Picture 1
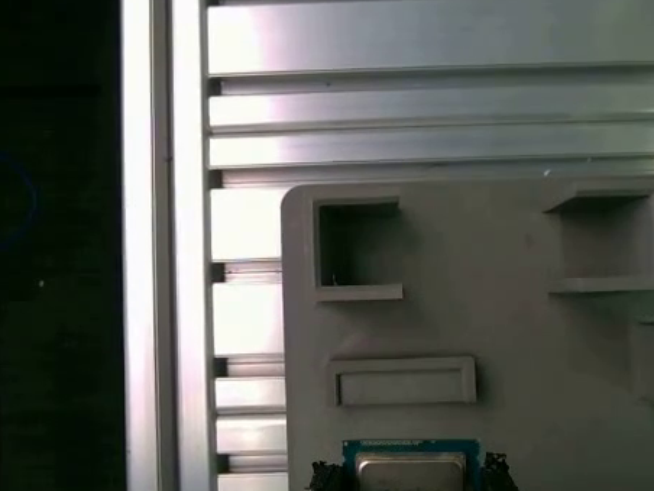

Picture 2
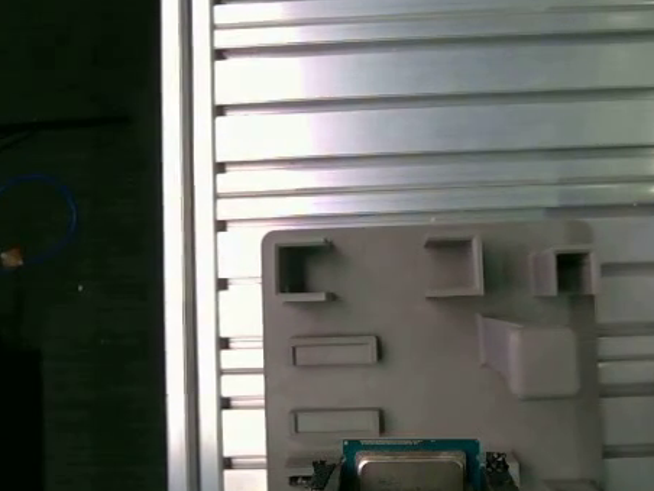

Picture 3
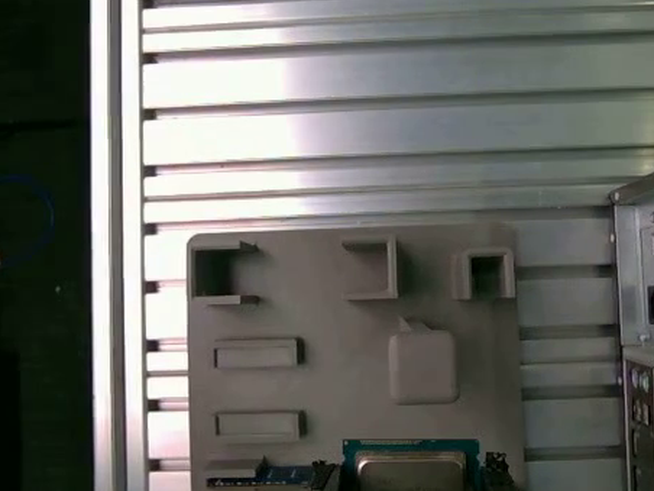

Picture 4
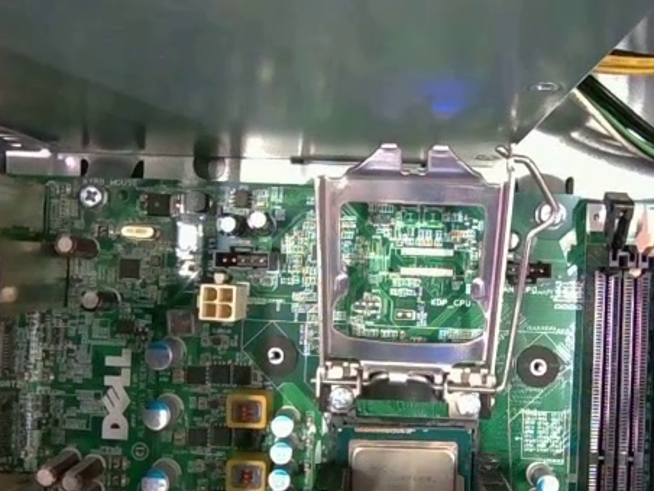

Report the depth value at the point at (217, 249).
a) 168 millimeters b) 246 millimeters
a
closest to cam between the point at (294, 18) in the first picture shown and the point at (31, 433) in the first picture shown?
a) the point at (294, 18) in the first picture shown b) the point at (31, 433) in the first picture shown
a
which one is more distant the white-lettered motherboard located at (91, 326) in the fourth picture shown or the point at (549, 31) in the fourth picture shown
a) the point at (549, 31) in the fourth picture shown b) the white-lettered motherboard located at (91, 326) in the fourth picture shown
b
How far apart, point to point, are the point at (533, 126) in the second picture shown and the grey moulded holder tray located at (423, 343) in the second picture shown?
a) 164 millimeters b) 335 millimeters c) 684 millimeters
a
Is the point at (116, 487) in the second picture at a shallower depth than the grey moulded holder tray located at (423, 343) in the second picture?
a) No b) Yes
a
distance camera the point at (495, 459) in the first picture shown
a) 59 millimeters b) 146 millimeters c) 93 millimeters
b
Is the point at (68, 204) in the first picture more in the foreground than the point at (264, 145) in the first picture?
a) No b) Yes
a
